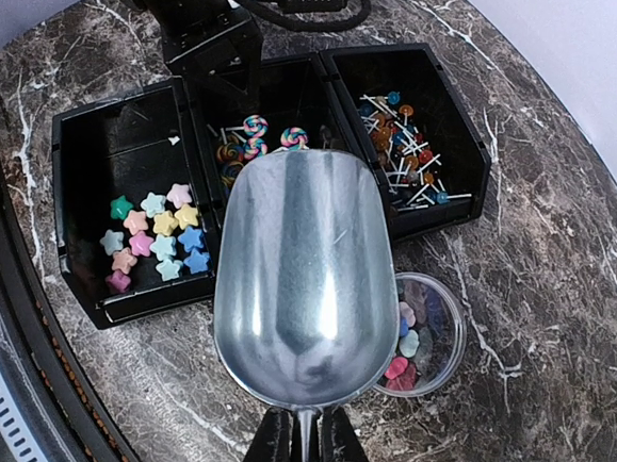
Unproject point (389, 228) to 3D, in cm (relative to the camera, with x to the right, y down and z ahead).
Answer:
(6.7, -0.2, 29.9)

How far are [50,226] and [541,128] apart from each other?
61.1 cm

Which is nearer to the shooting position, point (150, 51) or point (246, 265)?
point (246, 265)

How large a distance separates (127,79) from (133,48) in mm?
51

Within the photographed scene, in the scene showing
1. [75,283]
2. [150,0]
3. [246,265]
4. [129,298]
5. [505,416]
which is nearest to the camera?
[246,265]

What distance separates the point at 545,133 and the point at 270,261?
0.487 meters

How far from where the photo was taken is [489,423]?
1.002 ft

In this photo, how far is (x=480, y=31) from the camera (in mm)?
467

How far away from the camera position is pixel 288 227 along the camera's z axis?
117mm

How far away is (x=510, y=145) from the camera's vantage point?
405 mm

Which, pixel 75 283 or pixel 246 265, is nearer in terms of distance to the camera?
pixel 246 265

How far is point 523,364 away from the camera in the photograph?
12.92 inches

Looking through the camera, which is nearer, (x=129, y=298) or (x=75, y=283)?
(x=75, y=283)

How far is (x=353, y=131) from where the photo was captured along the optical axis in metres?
0.282

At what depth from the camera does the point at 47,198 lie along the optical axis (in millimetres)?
304

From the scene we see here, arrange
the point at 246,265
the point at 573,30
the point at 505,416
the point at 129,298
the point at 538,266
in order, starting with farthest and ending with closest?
the point at 573,30, the point at 538,266, the point at 505,416, the point at 129,298, the point at 246,265

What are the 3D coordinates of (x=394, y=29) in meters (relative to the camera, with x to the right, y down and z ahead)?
(0.117, -0.272, 0.433)

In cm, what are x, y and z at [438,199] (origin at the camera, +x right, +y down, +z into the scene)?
(12.8, -3.1, 34.3)

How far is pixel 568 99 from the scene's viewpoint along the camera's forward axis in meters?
0.462

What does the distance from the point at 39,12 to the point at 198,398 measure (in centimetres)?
58.6

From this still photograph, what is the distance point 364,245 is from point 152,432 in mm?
271

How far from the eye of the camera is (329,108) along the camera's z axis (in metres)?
0.294

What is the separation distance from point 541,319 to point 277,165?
37.3cm
